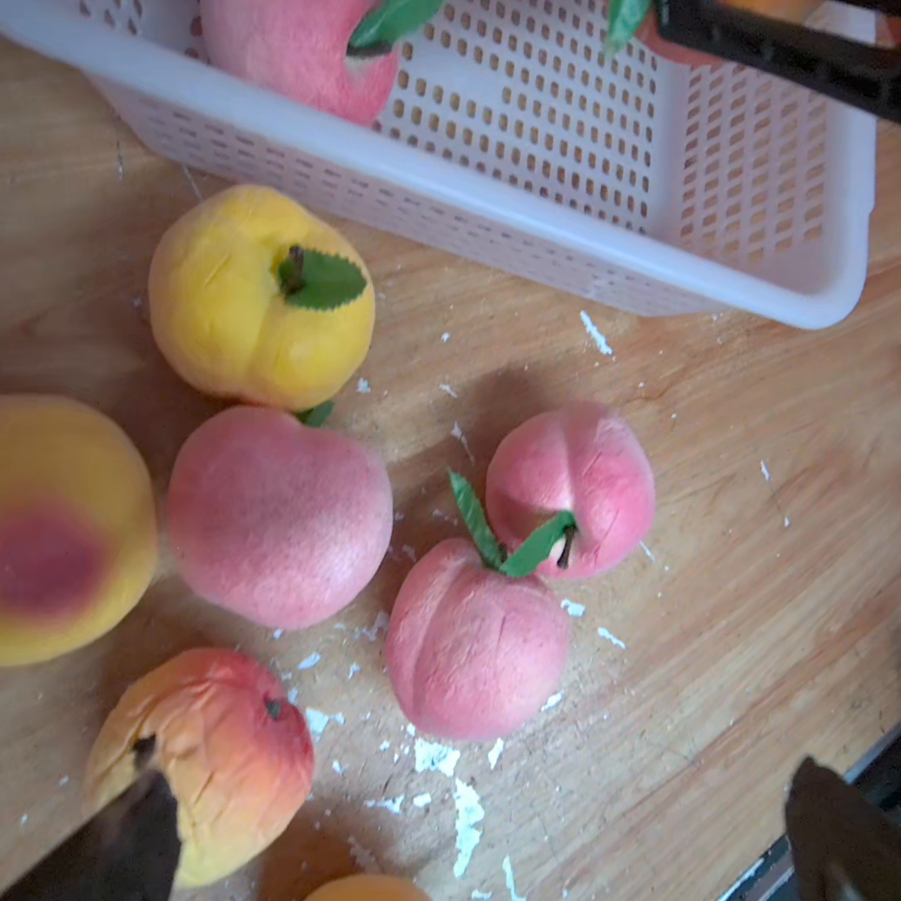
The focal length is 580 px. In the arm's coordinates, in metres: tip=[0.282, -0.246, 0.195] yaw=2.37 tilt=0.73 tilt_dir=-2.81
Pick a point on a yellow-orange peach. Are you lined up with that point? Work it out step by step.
Yellow-orange peach: at (231, 745)
Going straight down, the gripper lands at: (313, 658)
Offset right in the picture: about -0.034 m
Offset up in the picture: about -0.017 m
Picture right, in the arm's axes = (cos(yaw), sin(yaw)) = (cos(2.37), sin(2.37)) = (-0.717, 0.697)
Picture up, in the arm's axes = (-sin(yaw), cos(yaw)) = (-0.697, -0.717)
Move = offset right * picture right + offset up * picture up = -0.034 * (-0.717, 0.697) + (-0.017) * (-0.697, -0.717) = (0.036, -0.012) m
New position = tip + move = (0.282, -0.246) + (0.036, -0.012) = (0.318, -0.258) m
Length of the move = sqrt(0.036^2 + (-0.012)^2) = 0.038 m
Lined up (within 0.02 m)? 0.038 >= 0.02, so no
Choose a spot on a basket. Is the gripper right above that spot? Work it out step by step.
Basket: at (654, 185)
Going straight down, the gripper lands at: (313, 658)
Offset right in the picture: about 0.187 m
Offset up in the picture: about 0.249 m
Picture right, in the arm's axes = (cos(yaw), sin(yaw)) = (cos(2.37), sin(2.37)) = (-0.717, 0.697)
Picture up, in the arm's axes = (-sin(yaw), cos(yaw)) = (-0.697, -0.717)
Move = offset right * picture right + offset up * picture up = 0.187 * (-0.717, 0.697) + 0.249 * (-0.697, -0.717) = (-0.308, -0.048) m
New position = tip + move = (0.282, -0.246) + (-0.308, -0.048) = (-0.026, -0.294) m
Length of the move = sqrt((-0.308)^2 + (-0.048)^2) = 0.312 m
Lined up (within 0.02 m)? 0.312 >= 0.02, so no
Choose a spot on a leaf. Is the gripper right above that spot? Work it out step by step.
Leaf: at (520, 565)
Going straight down, the gripper lands at: (313, 658)
Offset right in the picture: about 0.068 m
Offset up in the picture: about 0.038 m
Picture right, in the arm's axes = (cos(yaw), sin(yaw)) = (cos(2.37), sin(2.37)) = (-0.717, 0.697)
Picture up, in the arm's axes = (-sin(yaw), cos(yaw)) = (-0.697, -0.717)
Move = offset right * picture right + offset up * picture up = 0.068 * (-0.717, 0.697) + 0.038 * (-0.697, -0.717) = (-0.075, 0.020) m
New position = tip + move = (0.282, -0.246) + (-0.075, 0.020) = (0.207, -0.226) m
Length of the move = sqrt((-0.075)^2 + 0.020^2) = 0.078 m
Lined up (within 0.02 m)? 0.078 >= 0.02, so no
